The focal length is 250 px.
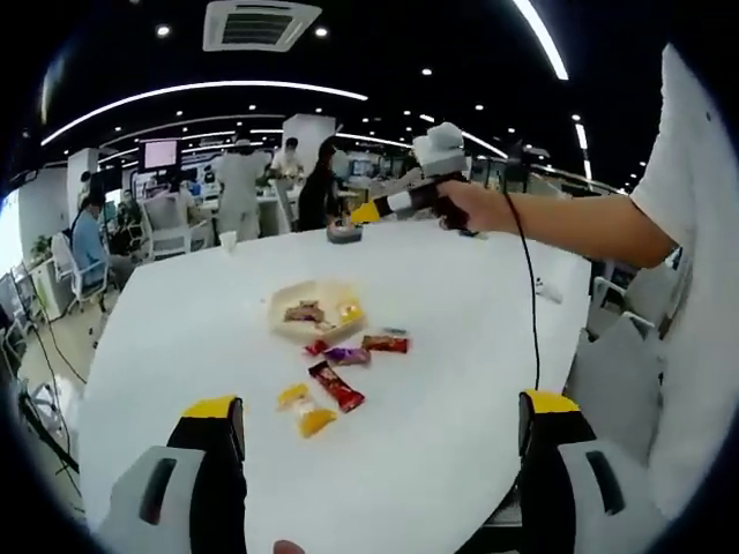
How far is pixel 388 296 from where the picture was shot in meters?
0.621

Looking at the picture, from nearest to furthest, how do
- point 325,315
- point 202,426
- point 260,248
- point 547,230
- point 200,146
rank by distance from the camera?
1. point 202,426
2. point 547,230
3. point 325,315
4. point 260,248
5. point 200,146

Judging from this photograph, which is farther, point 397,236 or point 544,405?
point 397,236

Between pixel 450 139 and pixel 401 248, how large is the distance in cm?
72.3

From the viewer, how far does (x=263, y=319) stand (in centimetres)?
48.5

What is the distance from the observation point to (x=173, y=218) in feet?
4.759

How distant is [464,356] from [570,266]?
1155 mm

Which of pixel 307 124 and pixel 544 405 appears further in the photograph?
pixel 307 124

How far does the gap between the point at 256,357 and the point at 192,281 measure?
1.476 feet

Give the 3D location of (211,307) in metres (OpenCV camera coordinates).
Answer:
(-0.403, 0.059, 0.499)

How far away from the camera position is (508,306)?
61.2 centimetres

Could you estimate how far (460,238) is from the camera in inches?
50.01

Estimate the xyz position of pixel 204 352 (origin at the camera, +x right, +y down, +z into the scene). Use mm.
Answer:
(-323, 130, 364)

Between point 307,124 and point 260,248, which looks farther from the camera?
point 307,124

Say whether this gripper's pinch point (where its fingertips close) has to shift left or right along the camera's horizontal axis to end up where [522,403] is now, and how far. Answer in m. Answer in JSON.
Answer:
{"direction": "right", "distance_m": 0.071}

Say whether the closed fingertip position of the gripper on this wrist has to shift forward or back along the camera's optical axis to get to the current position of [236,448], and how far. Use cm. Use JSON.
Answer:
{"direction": "back", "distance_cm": 6.0}

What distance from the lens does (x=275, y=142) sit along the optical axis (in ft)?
16.871

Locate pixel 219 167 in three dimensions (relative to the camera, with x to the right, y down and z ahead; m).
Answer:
(-1.466, -1.078, 1.759)

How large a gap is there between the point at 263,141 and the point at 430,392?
264.37 inches

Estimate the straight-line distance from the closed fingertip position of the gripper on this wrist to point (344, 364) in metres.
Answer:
0.288

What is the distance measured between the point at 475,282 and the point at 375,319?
15.60 inches

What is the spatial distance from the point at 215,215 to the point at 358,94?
129.84 inches

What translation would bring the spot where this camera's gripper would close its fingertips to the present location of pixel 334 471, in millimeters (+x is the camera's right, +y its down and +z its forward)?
(-47, 170, 97)

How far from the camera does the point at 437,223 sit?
1.588 metres

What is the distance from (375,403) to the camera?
325mm

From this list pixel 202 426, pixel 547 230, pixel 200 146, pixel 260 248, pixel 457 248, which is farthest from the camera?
pixel 200 146

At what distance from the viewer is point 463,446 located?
0.257m
